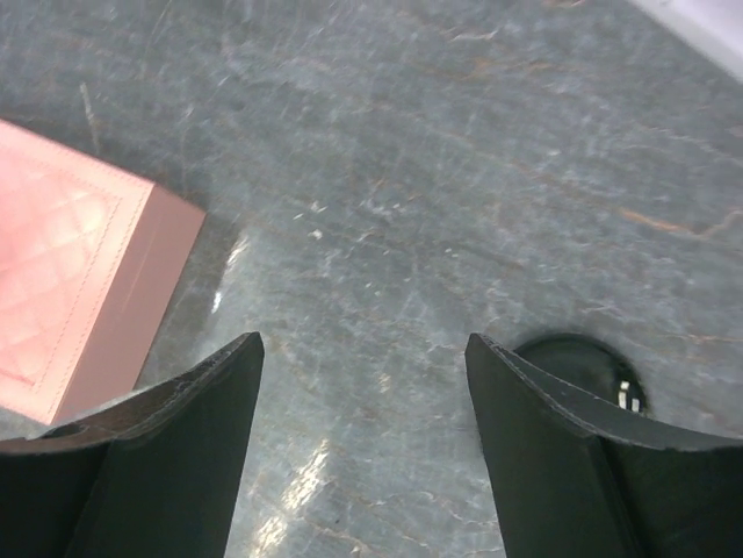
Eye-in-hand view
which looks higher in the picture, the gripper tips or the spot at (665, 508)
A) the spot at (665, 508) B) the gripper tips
B

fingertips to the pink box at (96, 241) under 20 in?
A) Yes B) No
A

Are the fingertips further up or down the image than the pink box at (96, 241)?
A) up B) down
B

